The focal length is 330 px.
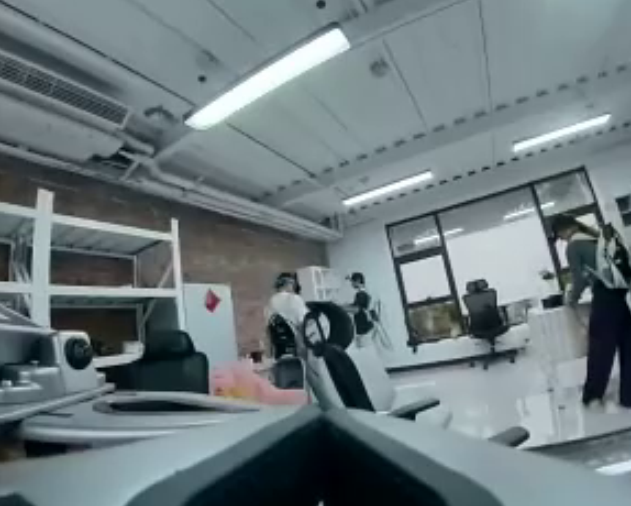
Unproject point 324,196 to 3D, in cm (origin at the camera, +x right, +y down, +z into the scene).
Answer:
(11.0, -71.5, 418.9)

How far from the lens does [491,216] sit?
13.993 ft

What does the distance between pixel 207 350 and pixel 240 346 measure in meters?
1.006

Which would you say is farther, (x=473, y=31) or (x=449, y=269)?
(x=449, y=269)

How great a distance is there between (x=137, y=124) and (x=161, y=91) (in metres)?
0.465

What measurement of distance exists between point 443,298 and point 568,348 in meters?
2.545

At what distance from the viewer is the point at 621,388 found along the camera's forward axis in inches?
63.12

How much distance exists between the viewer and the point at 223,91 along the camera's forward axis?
5.588ft

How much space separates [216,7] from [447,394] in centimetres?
374.1

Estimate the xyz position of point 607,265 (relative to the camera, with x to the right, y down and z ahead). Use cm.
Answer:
(179.3, 10.0, 164.0)

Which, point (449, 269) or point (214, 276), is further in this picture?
point (449, 269)

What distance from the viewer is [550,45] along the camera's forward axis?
197.5 cm

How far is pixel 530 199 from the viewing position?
4.011 meters

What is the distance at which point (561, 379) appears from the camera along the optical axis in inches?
85.92

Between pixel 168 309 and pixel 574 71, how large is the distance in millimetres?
3962

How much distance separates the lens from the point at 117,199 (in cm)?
247.6

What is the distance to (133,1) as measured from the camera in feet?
4.305

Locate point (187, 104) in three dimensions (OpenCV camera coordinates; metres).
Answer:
(-0.938, -1.070, 2.213)

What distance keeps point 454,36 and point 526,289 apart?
344.2cm

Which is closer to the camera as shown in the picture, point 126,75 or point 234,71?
point 126,75

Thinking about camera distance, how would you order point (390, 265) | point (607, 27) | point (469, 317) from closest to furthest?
point (607, 27) → point (469, 317) → point (390, 265)

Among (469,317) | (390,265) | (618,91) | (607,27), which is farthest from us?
(390,265)

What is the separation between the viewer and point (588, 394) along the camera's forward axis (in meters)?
1.744
